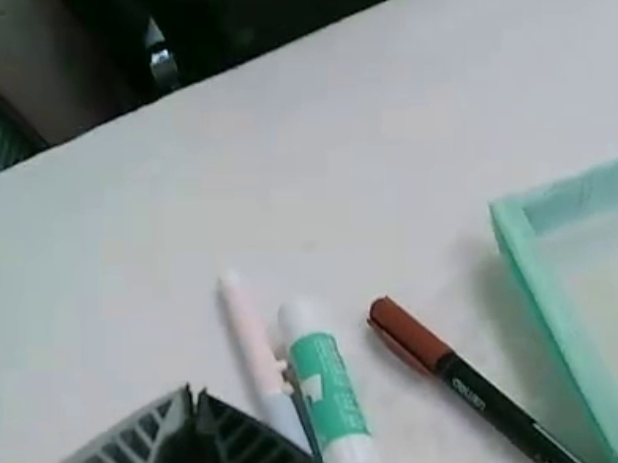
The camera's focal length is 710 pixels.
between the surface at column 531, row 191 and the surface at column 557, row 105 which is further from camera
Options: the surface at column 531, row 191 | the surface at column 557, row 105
the surface at column 557, row 105
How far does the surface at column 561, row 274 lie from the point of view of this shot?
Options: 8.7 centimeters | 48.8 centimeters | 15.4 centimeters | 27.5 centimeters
27.5 centimeters
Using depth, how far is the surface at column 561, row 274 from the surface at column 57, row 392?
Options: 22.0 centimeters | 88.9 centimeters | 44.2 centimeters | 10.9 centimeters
22.0 centimeters
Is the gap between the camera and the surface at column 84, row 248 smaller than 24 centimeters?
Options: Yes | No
No
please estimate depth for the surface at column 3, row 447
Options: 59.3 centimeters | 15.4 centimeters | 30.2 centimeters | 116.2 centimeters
30.2 centimeters
